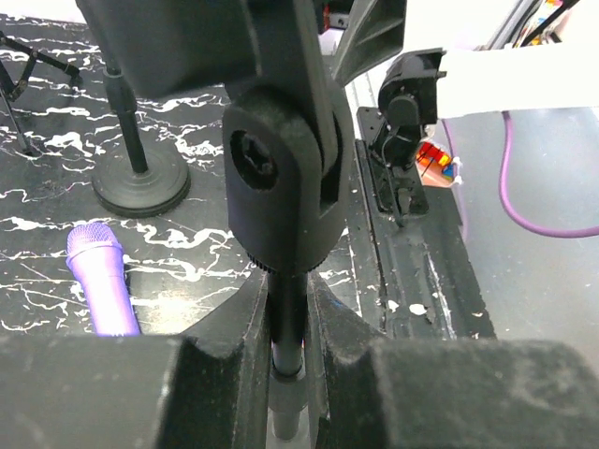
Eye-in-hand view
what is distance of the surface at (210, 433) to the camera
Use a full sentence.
From the viewpoint of this photo, the surface at (210, 433) is 5.0cm away.

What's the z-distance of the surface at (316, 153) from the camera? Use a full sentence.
In camera coordinates, the surface at (316, 153) has a depth of 6.6cm.

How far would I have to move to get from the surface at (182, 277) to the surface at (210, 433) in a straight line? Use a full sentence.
Taking depth into account, the surface at (182, 277) and the surface at (210, 433) are 34.8cm apart.

